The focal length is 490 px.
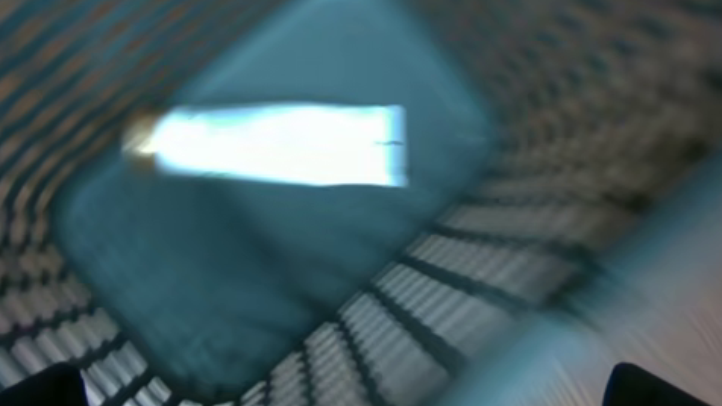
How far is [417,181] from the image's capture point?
425mm

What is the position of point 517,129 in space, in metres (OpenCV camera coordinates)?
(0.125, -0.059, 0.402)

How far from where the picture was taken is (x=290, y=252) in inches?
16.23

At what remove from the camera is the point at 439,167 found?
1.400 ft

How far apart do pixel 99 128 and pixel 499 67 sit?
31.2 cm

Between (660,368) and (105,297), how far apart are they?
19.75 inches

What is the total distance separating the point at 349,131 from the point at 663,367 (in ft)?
1.205

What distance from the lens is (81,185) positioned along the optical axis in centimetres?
39.8

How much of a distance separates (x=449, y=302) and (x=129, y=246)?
277mm

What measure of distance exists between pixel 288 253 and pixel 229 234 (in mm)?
52

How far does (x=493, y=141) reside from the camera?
424mm

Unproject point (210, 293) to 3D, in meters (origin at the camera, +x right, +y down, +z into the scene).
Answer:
(-0.126, 0.075, 0.403)

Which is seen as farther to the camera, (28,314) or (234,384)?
(234,384)

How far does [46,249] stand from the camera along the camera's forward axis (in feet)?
1.211

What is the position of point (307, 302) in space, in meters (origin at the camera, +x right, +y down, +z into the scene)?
(-0.045, 0.083, 0.407)

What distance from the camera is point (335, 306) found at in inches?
16.00

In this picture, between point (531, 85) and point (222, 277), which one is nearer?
point (531, 85)

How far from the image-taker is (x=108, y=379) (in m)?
0.327

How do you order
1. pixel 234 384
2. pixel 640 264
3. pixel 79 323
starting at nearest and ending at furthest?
pixel 640 264 → pixel 79 323 → pixel 234 384

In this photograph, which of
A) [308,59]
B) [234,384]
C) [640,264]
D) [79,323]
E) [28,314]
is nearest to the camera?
[640,264]

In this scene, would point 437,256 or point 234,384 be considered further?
point 234,384

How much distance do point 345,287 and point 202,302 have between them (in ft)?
0.391

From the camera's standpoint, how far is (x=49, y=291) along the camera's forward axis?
34.4 cm
